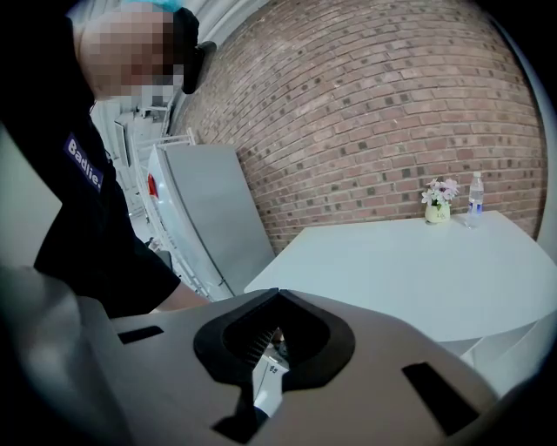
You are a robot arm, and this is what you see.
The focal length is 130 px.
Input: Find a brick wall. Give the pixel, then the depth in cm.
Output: column 366, row 114, 44.4 cm
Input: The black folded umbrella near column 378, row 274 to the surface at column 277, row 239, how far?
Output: I can't spot any black folded umbrella.
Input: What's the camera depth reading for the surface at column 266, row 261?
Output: 107.1 cm
